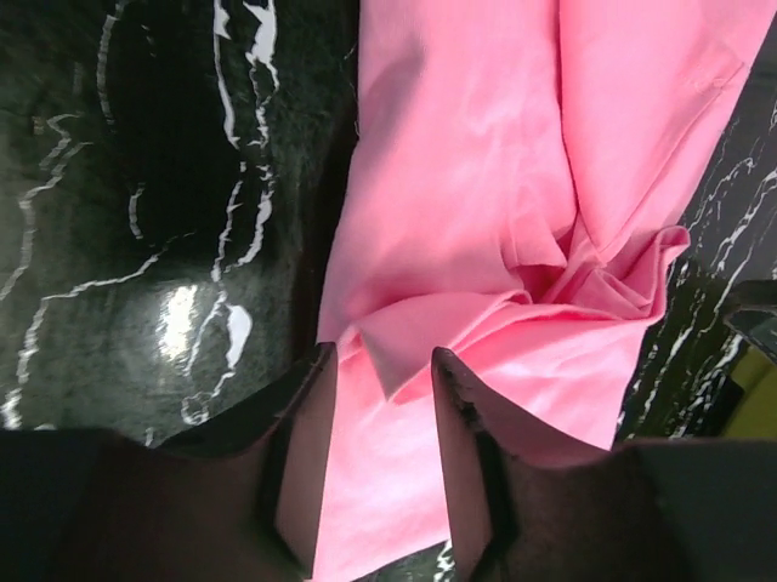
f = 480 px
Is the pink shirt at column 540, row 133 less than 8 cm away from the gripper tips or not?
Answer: Nope
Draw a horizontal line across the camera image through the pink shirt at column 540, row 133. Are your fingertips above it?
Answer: Nope
